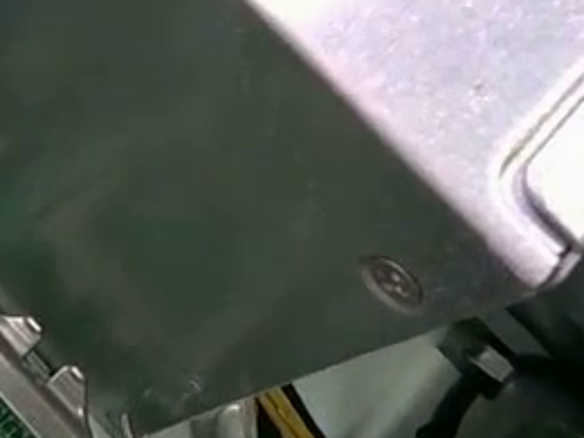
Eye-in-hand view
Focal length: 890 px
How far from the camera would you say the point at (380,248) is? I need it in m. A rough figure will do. 0.08 m
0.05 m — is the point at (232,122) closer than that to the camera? No
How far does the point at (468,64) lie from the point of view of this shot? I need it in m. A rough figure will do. 0.07 m
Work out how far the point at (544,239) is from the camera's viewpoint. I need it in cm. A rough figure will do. 7 cm
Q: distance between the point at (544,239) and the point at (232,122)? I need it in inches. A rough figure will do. 1 in
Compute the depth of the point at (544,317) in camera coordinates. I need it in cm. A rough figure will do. 24 cm
